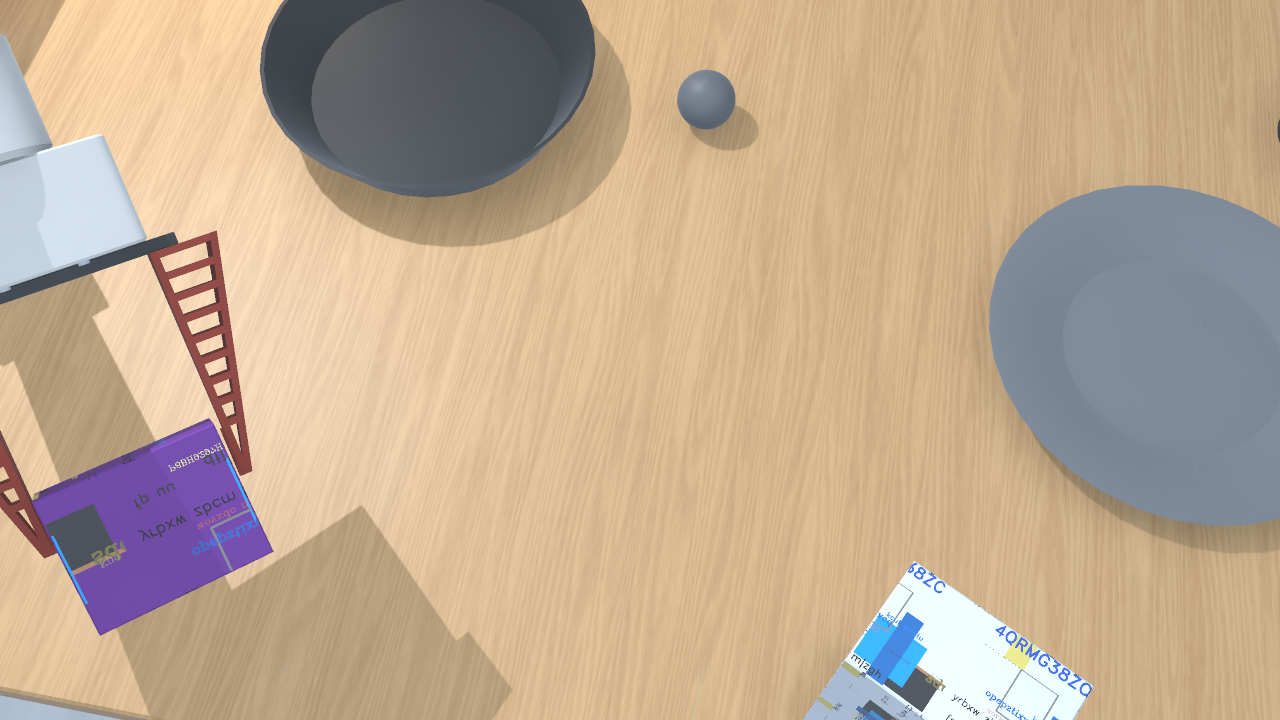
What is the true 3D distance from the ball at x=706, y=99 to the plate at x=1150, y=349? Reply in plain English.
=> I get 13.7 inches.
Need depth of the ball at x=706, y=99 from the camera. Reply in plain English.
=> Around 33.7 inches.
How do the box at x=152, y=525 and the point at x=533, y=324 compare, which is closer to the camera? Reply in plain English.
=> The box at x=152, y=525 is closest.
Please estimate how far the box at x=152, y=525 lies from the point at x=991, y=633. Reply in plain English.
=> It's about 15.3 inches.
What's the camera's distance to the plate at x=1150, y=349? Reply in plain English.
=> Approximately 31.8 inches.
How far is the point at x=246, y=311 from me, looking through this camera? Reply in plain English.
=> The point at x=246, y=311 sits about 32.1 inches away.
